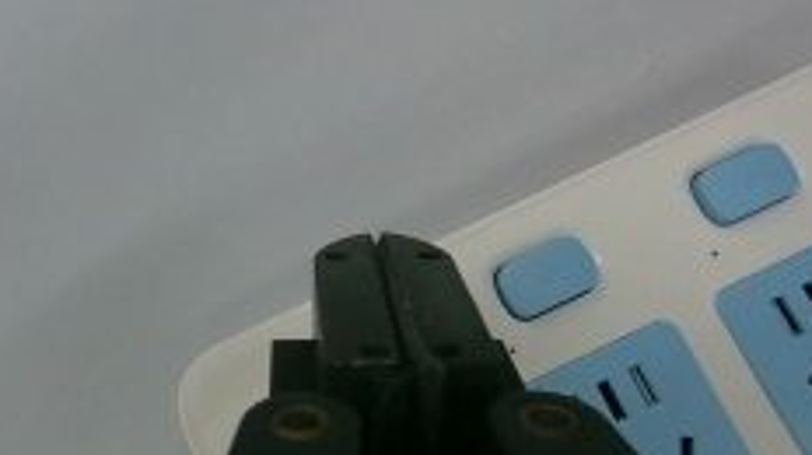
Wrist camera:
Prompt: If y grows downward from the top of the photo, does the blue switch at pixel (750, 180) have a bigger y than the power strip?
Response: No

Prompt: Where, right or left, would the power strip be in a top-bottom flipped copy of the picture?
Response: Right

